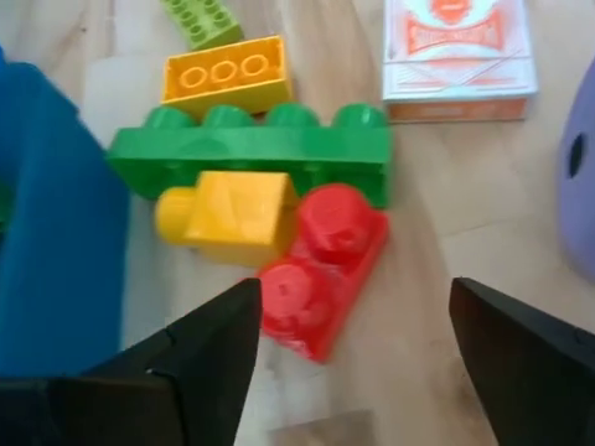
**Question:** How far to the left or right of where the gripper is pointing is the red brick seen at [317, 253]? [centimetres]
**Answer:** 1.3 cm to the left

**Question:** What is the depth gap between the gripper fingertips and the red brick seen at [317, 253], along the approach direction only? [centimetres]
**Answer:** 3.5 cm

